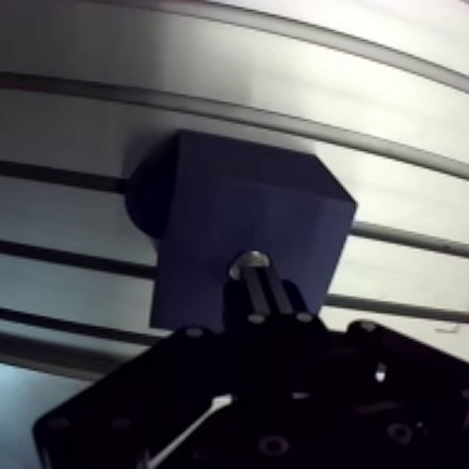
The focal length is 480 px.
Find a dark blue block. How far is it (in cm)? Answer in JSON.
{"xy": [258, 201], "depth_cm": 18.5}
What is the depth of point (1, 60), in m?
0.226
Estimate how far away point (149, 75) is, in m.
0.230
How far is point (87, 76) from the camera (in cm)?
23.0
